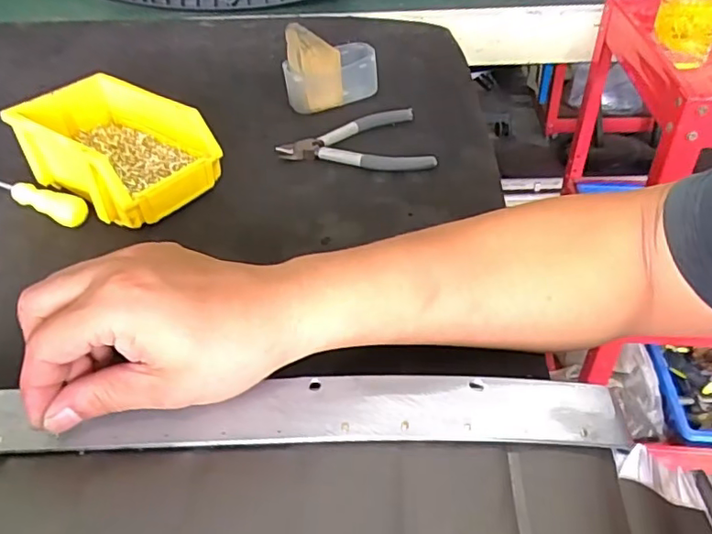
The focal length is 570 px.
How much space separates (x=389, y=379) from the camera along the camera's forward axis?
0.301 m

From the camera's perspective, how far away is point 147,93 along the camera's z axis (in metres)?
0.499

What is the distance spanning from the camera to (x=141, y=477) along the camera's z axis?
273 mm

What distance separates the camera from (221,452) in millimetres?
279

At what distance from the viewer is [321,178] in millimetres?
511

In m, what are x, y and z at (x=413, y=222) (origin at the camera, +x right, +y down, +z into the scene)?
(0.046, -0.036, 0.458)

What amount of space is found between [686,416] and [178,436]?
3.565 ft

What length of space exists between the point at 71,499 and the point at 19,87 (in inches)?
24.05

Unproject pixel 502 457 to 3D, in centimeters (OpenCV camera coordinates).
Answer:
(7.0, 9.1, 27.7)

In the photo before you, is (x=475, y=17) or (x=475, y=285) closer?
(x=475, y=285)

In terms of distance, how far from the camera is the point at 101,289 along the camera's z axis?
25.5 cm

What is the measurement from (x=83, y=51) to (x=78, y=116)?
30.7 cm

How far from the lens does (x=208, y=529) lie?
0.829 feet

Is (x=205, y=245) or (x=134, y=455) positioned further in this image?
(x=205, y=245)

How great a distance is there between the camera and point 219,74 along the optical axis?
2.304ft

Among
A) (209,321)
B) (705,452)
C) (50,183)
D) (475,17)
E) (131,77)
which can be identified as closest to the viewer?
(209,321)

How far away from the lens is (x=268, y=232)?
45.2 cm

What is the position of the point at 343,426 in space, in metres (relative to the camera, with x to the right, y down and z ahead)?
(-0.006, 0.077, 0.280)

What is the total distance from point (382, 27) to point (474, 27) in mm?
165

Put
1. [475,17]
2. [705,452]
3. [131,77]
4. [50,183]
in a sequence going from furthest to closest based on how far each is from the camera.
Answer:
[705,452] → [475,17] → [131,77] → [50,183]

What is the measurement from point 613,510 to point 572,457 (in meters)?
0.028

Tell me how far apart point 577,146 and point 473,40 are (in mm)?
279

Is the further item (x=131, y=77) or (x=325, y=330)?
(x=131, y=77)
